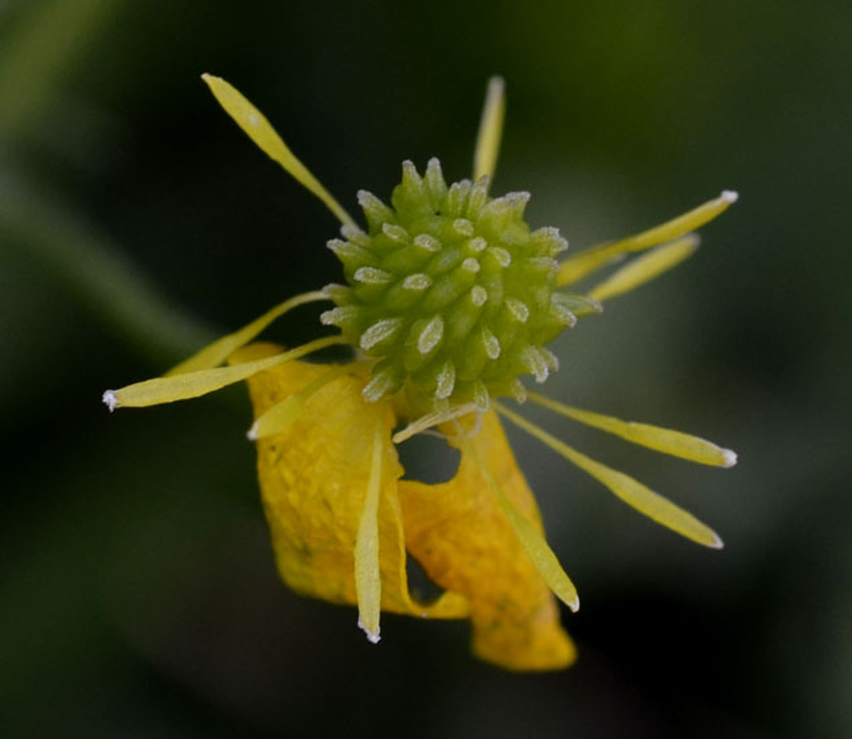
[INFO] sensor-to-yellow petal located at (331, 487) distance: 37mm
[INFO] Distance (the yellow petal located at (331, 487), the stamen located at (206, 379)): 4mm
[INFO] the surface at (15, 155) depth value: 49mm
[INFO] the spiky green dome camera distance: 38mm
[INFO] depth of the buttercup flower located at (448, 382): 37mm
